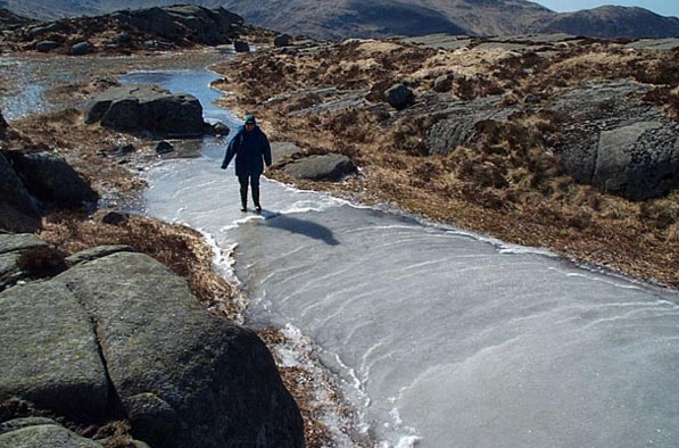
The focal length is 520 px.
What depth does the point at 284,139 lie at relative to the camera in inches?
1106

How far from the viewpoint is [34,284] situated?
791cm

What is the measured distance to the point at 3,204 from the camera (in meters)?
14.7

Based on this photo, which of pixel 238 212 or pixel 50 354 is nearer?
pixel 50 354

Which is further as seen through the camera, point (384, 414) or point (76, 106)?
point (76, 106)

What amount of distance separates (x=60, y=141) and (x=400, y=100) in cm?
1891

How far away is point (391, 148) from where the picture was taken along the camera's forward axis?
26977 mm

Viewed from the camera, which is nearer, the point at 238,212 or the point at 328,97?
the point at 238,212

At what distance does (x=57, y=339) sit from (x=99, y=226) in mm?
10277

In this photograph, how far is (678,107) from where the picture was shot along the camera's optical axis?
69.5 feet

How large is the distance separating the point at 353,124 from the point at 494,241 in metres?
16.2

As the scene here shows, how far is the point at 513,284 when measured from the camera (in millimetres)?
14025

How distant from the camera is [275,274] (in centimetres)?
1448

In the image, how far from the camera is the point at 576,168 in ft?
69.3

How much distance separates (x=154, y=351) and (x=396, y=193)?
50.0 feet

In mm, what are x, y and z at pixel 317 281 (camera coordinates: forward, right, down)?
(14118, -581, 1545)

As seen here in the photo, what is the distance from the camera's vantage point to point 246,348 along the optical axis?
23.8 ft

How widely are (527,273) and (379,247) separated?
4.34 meters

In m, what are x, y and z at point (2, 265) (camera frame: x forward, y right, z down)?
(8.41, -5.42, 0.67)

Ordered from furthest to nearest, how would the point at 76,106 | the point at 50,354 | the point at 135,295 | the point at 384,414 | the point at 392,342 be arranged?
the point at 76,106 > the point at 392,342 > the point at 384,414 > the point at 135,295 > the point at 50,354

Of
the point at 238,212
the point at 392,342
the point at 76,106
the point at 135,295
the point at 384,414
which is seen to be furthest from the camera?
the point at 76,106

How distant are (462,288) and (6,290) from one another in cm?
1022

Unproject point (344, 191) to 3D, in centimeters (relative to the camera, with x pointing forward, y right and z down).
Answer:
(2101, 18, -130)
